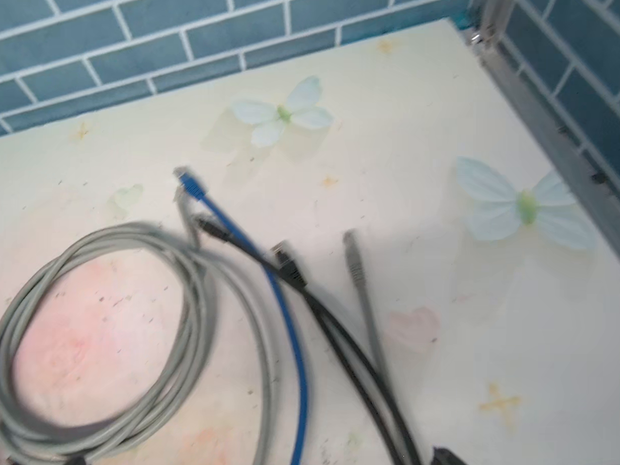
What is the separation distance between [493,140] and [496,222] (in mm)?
87

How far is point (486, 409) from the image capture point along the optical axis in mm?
233

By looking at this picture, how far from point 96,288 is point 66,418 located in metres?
0.107

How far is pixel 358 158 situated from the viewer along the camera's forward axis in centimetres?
35.6

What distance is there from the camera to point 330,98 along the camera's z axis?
1.328 ft

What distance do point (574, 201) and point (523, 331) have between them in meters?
0.121

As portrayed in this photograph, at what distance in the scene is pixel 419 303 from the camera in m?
0.273

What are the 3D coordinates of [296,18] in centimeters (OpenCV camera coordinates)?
(-2.1, -23.9, 44.8)

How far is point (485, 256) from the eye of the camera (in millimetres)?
293

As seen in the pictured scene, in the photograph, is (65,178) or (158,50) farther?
(158,50)

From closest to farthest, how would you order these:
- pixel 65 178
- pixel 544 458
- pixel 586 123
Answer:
1. pixel 544 458
2. pixel 65 178
3. pixel 586 123

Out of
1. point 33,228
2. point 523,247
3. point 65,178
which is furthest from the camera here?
point 65,178

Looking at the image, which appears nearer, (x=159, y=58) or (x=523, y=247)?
(x=523, y=247)

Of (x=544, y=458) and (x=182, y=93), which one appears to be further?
(x=182, y=93)

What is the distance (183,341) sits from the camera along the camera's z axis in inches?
9.75

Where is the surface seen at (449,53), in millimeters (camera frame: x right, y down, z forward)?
(147, -180, 431)

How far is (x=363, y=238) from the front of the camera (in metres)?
0.306

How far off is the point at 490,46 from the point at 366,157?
24.5 cm

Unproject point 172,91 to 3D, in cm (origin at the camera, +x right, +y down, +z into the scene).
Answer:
(-17.8, -16.7, 43.5)

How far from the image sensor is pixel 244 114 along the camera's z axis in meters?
0.402

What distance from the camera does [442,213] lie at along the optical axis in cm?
31.7

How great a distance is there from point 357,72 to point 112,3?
282 millimetres

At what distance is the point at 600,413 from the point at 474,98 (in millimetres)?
278
